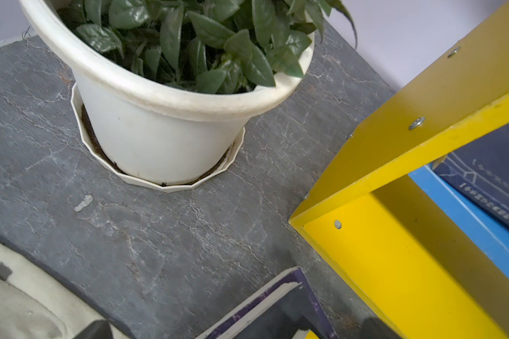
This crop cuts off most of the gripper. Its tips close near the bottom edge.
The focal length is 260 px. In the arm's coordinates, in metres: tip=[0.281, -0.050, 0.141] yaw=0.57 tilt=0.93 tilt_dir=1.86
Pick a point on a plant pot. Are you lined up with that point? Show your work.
Plant pot: at (166, 132)
Where the gripper would land if it went straight down: (169, 322)
Gap right in the picture ≈ -0.026 m
Gap up in the picture ≈ 0.102 m
Picture right, in the arm's axes = (cos(yaw), sin(yaw)) = (cos(0.57), sin(0.57)) = (0.842, 0.540)
Picture up, in the arm's axes = (-sin(yaw), cos(yaw)) = (-0.540, 0.842)
Move = gap right × picture right + gap up × picture up = -0.026 × (0.842, 0.540) + 0.102 × (-0.540, 0.842) = (-0.077, 0.072) m
New position = tip + move = (0.281, -0.050) + (-0.077, 0.072) = (0.204, 0.022) m
Distance to move = √((-0.077)² + 0.072²) = 0.105 m
Lined up (within 0.02 m)? 0.105 ≥ 0.02, so no
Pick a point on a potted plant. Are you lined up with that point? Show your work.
Potted plant: at (173, 42)
Where the gripper would land if it went straight down: (169, 322)
Gap right in the picture ≈ -0.031 m
Gap up in the picture ≈ 0.115 m
Picture right, in the arm's axes = (cos(yaw), sin(yaw)) = (cos(0.57), sin(0.57)) = (0.842, 0.540)
Picture up, in the arm's axes = (-sin(yaw), cos(yaw)) = (-0.540, 0.842)
Move = gap right × picture right + gap up × picture up = -0.031 × (0.842, 0.540) + 0.115 × (-0.540, 0.842) = (-0.088, 0.080) m
New position = tip + move = (0.281, -0.050) + (-0.088, 0.080) = (0.193, 0.030) m
Distance to move = √((-0.088)² + 0.080²) = 0.119 m
Lined up (within 0.02 m)? 0.119 ≥ 0.02, so no
